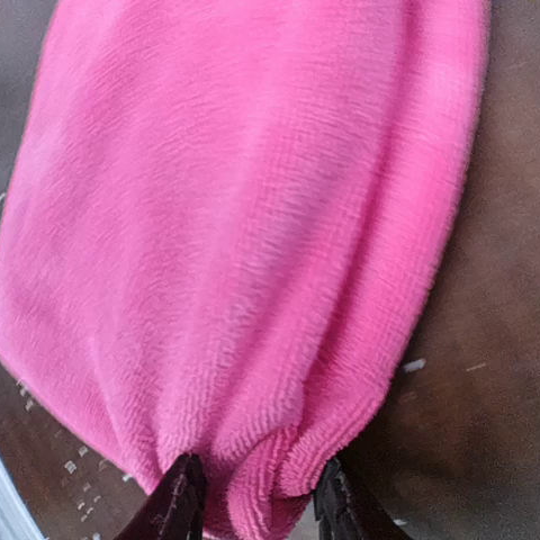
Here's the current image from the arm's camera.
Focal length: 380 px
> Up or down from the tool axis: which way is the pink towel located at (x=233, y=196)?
up
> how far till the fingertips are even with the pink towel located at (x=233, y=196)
2.7 centimetres
